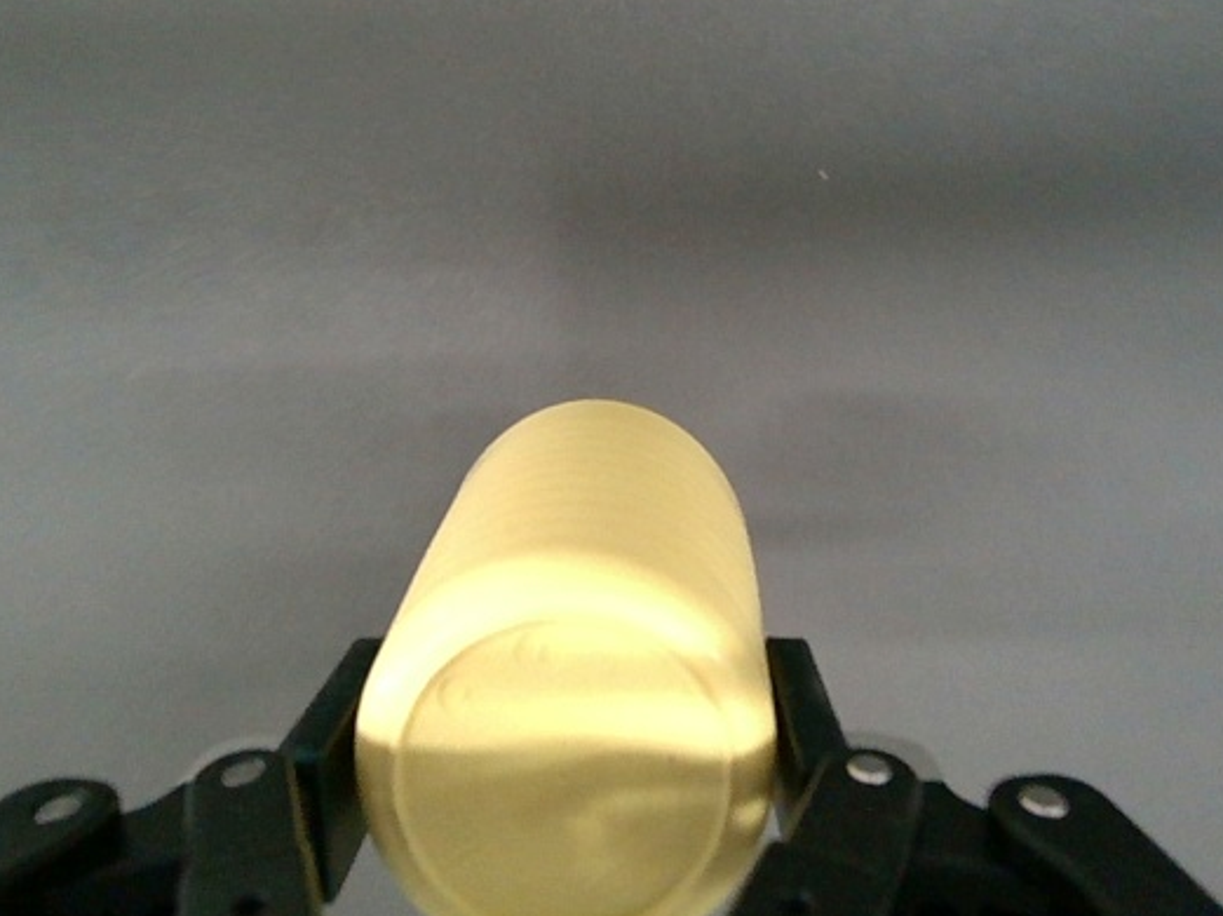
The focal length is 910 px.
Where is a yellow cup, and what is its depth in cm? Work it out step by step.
Location: (564, 733)
Edge pixels: (374, 667), (766, 667)
Span in the image = 766 - 374 = 392 px
True span ≈ 5.6 cm
Depth = focal length · true span / span in the image = 910 · 5.6 / 392 = 13.0 cm
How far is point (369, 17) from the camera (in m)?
0.294
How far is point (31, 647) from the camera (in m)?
0.332
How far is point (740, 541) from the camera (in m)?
0.175
